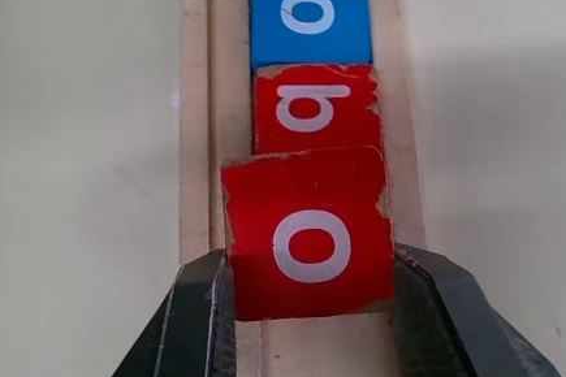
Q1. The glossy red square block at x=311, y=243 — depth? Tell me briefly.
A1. Roughly 0.09 metres.

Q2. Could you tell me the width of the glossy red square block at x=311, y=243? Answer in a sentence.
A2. It measures about 0.03 metres.

